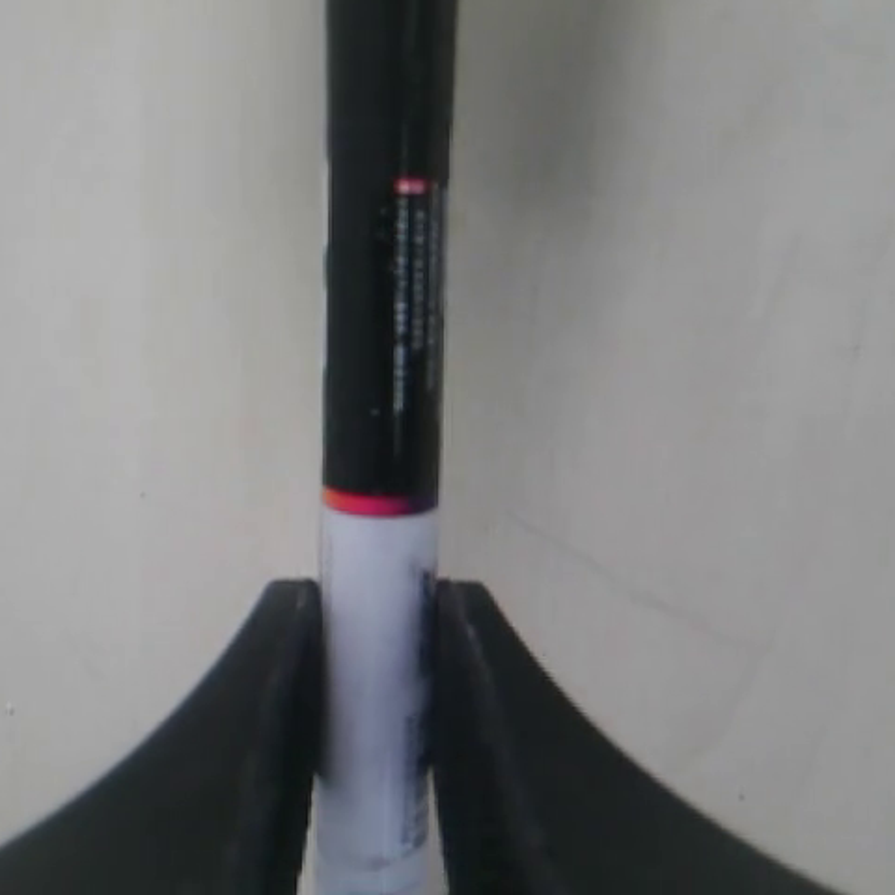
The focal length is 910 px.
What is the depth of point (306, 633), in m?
0.10
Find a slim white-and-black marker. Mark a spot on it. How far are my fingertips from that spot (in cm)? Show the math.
Where the fingertips would meet: pixel (387, 650), depth ≈ 12.0 cm
Slim white-and-black marker: pixel (388, 45), depth ≈ 9.5 cm
Forward = object depth − fingertip depth = 9.5 − 12.0 = -2.5 cm
Right of the fingertips ≈ 0.0 cm
Down from the fingertips ≈ -6.9 cm
Distance = √(forward² + right² + down²) = √((-2.5)² + 0.0² + (-6.9)²) = 7.3 cm
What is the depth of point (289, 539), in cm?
16.6
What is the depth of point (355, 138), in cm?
9.8
